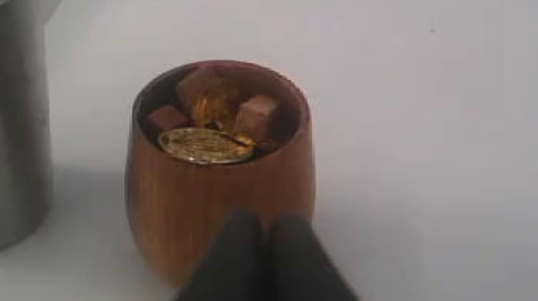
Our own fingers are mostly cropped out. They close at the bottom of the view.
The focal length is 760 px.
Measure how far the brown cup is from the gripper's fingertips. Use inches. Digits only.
6.1
